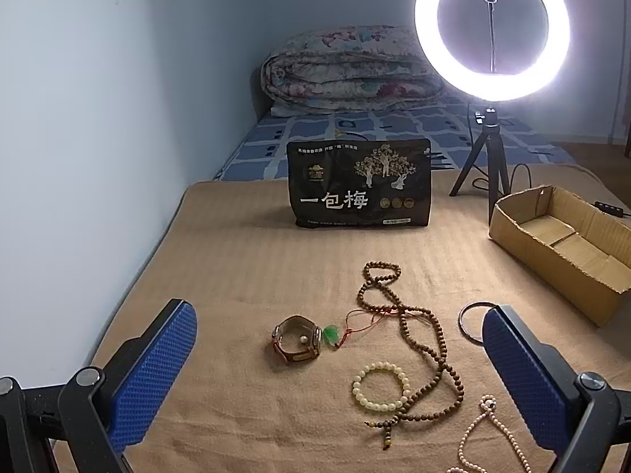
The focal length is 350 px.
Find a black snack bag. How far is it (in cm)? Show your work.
Position in the image: (339, 182)
Edges: (288, 184), (430, 182)
Span in pixels = √((430 − 288)² + (184 − 182)²) = 142 px
Real span ≈ 23.3 cm
Distance = focal length × real span ÷ span in pixels = 350 × 23.3 ÷ 142 = 57.4 cm
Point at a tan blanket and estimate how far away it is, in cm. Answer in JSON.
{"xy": [254, 451], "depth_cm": 26.2}
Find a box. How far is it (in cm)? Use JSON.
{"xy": [580, 248], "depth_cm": 46.9}
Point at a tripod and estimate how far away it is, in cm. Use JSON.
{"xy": [498, 182], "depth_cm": 56.0}
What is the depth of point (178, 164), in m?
0.68
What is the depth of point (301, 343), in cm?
38.0
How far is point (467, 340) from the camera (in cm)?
36.2
